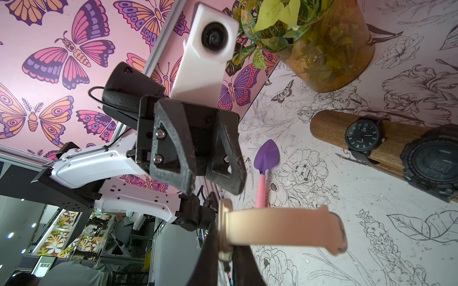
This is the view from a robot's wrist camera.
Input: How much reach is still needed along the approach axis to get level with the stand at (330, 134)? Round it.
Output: 18 cm
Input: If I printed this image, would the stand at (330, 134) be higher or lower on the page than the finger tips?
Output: higher
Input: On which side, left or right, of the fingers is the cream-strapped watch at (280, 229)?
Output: right
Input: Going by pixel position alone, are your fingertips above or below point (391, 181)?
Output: below
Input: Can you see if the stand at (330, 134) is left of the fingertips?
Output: no
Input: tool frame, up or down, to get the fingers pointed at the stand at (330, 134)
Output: down
